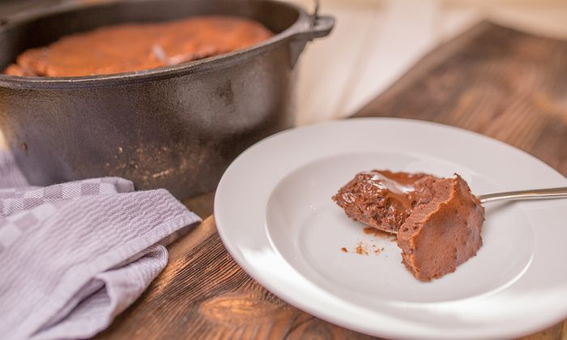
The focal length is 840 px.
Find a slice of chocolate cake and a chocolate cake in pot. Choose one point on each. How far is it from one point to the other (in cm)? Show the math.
Slice of chocolate cake: at (419, 217), depth ≈ 52.7 cm
Chocolate cake in pot: at (140, 47), depth ≈ 72.7 cm
Offset in the image plane ≈ 24.9 cm
Depth offset = 72.7 - 52.7 = 20.0 cm
Total distance = √(offset in the image plane² + depth offset²) = √(24.9² + 20.0²) = 31.9 cm
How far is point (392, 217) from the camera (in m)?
0.551
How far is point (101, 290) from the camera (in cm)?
51.1
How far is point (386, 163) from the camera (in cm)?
62.2
